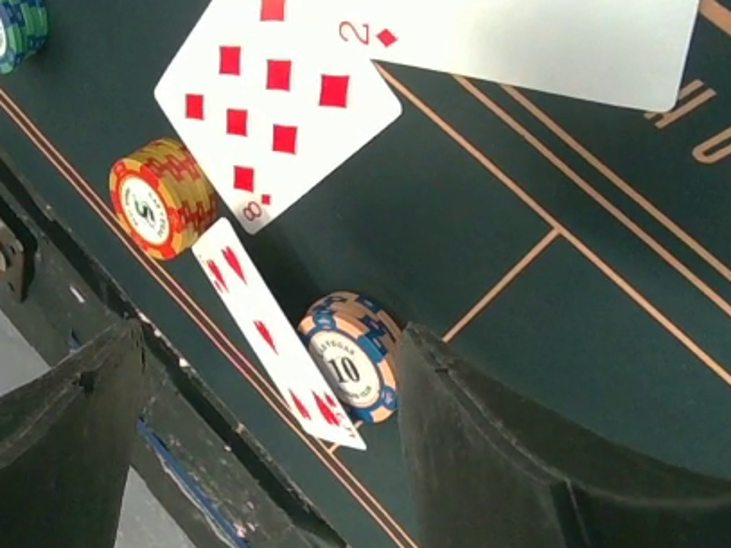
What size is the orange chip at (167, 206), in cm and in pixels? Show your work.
Actual span ≈ 3.9 cm
Edges: (129, 153), (194, 242)
Span in the image = √((194 - 129)² + (242 - 153)²) = 110 px
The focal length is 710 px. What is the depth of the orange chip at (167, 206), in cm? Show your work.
Depth = focal length × actual span / span in the image = 710 × 3.9 / 110 = 25.2 cm
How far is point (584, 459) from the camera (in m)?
0.078
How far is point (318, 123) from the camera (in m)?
0.206
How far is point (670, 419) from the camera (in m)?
0.170
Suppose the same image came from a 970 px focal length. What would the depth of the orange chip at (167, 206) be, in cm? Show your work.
Depth = focal length × actual span / span in the image = 970 × 3.9 / 110 = 34.4 cm
